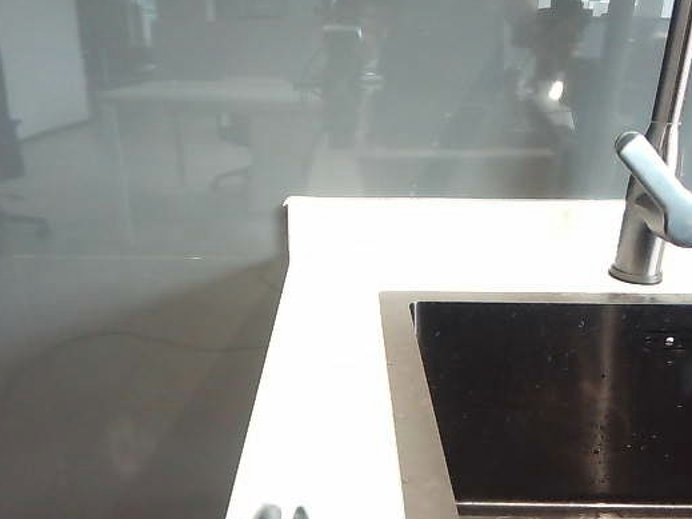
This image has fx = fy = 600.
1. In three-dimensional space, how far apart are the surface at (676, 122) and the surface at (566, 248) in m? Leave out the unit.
0.160
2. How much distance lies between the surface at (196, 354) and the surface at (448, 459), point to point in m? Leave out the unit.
0.311
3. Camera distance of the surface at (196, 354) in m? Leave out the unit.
0.690
